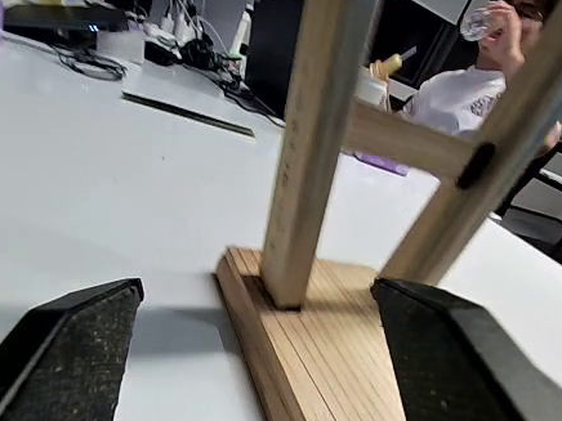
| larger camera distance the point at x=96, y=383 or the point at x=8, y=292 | point at x=8, y=292 |
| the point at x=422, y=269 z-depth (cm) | 24.8 |
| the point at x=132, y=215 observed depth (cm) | 28.4 |
